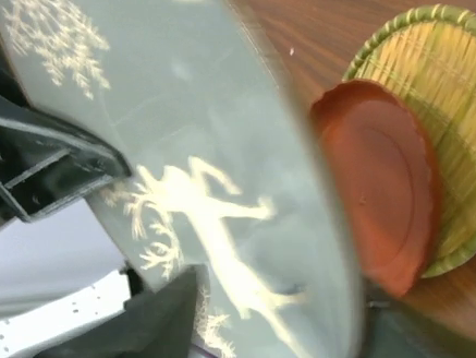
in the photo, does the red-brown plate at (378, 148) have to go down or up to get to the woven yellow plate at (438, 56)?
up
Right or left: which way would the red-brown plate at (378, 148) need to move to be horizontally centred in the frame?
left
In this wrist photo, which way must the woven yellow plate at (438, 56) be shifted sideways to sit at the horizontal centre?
left
